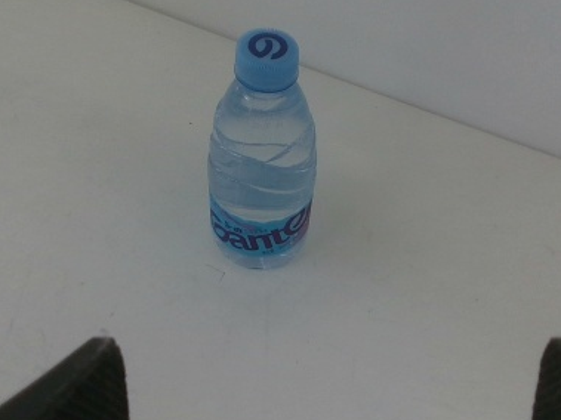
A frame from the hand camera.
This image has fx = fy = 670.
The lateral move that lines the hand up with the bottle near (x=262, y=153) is 2.3 cm to the left.
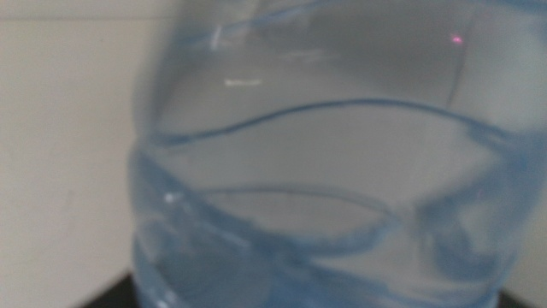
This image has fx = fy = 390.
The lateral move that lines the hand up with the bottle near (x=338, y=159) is 2.9 cm to the right.
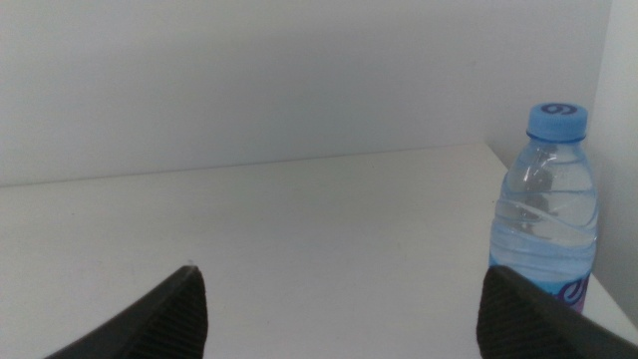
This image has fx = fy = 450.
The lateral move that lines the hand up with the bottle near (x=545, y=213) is 12.8 cm to the right.
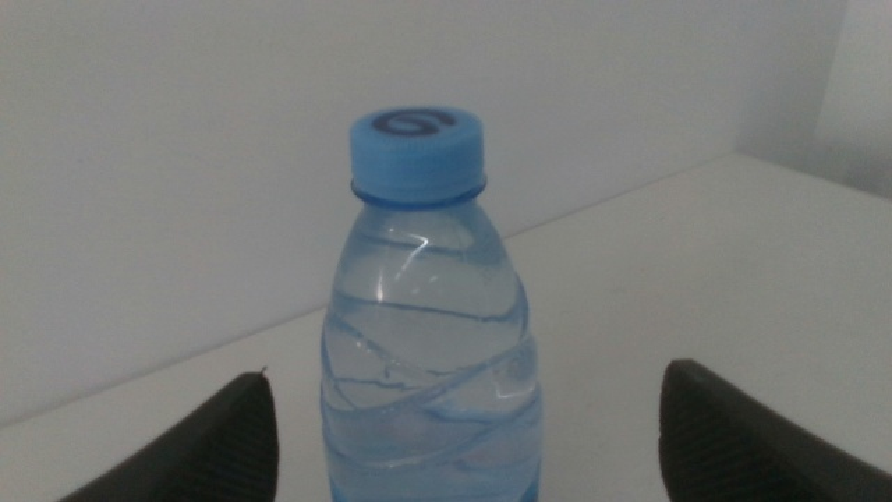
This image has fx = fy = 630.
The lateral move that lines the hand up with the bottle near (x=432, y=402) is 1.1 cm to the left.
